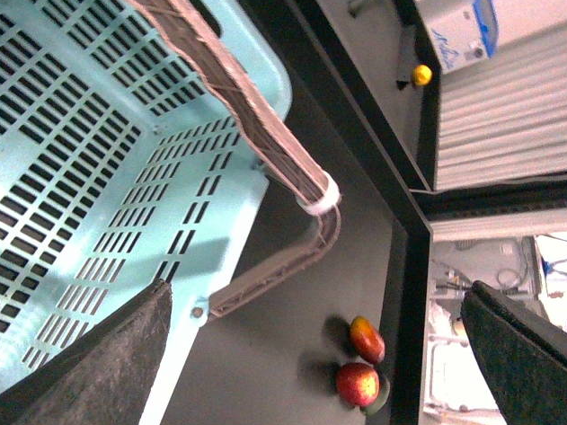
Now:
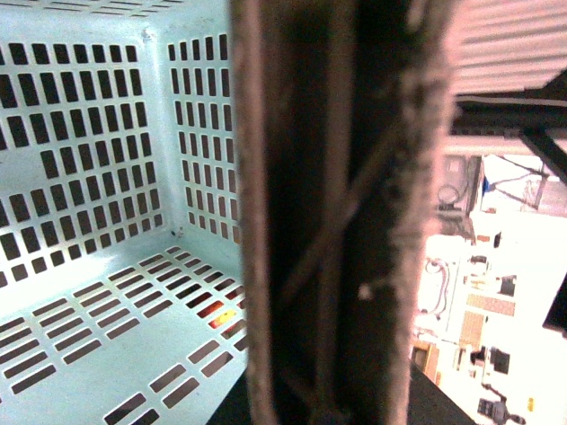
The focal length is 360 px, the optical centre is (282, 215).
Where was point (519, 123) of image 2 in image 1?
out of view
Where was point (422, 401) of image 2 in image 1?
on the gripper
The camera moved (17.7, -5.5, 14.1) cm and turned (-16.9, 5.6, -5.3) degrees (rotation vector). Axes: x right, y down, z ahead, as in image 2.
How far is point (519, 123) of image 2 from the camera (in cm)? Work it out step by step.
In image 1: out of view, so can't triangulate
Depth ≈ 73.5 cm
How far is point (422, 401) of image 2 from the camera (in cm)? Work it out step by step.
In image 1: it moves with the camera, so can't triangulate
Depth ≈ 7.7 cm
